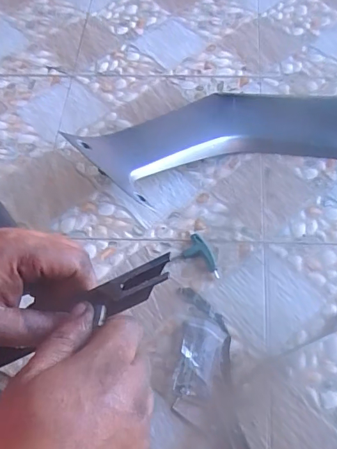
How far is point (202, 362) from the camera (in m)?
0.617
